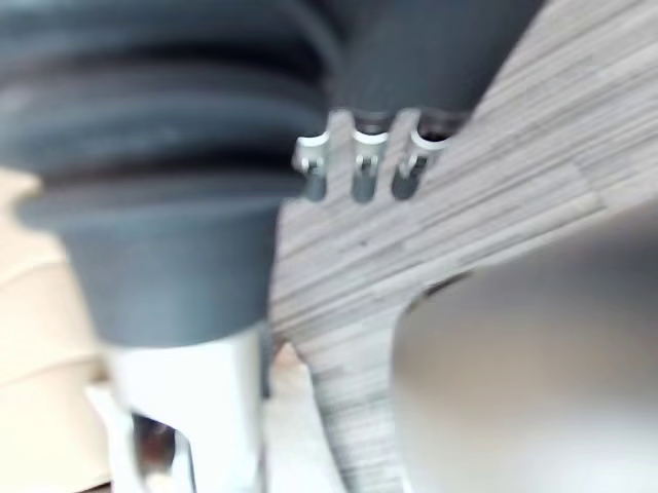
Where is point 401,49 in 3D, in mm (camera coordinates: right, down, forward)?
(16, -41, 61)

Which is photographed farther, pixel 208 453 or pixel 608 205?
pixel 608 205

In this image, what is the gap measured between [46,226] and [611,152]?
0.706 metres

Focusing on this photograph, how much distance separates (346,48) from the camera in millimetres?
61

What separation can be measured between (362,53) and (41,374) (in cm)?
67.2

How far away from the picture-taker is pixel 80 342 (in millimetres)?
527

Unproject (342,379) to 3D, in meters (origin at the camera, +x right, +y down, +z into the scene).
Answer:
(0.048, 0.249, 0.634)

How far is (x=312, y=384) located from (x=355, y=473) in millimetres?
179

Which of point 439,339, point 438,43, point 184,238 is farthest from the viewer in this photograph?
point 439,339

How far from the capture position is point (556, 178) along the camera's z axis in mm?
527

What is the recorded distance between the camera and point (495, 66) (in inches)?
2.54

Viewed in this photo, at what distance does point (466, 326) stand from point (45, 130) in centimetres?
13.2

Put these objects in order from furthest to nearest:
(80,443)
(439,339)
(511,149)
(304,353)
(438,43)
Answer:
(304,353), (511,149), (80,443), (439,339), (438,43)

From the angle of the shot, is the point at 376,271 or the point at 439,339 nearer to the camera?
the point at 439,339

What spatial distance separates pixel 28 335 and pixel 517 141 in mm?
933

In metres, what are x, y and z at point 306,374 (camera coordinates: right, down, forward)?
(-0.028, 0.250, 0.666)

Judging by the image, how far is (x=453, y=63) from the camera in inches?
2.44

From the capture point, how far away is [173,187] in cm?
6.8

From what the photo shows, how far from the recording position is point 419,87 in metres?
0.068

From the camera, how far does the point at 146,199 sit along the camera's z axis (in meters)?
0.069

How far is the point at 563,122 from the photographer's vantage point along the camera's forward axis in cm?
54.0

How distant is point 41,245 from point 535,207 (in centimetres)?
90.2
